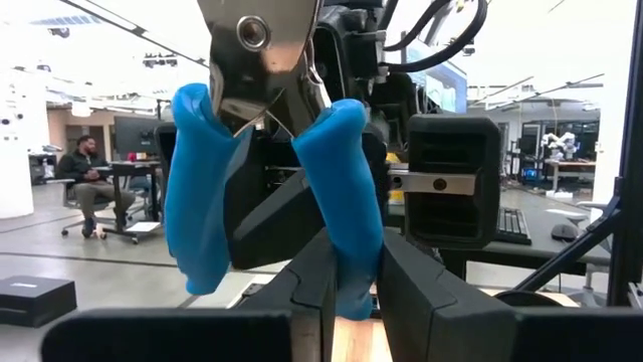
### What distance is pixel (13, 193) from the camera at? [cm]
437.0

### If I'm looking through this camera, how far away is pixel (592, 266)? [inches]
28.6

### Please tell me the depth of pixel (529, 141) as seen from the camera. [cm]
478.7

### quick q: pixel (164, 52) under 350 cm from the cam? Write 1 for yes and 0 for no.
0

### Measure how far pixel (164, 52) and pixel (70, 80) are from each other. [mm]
1472

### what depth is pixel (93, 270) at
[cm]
298.6

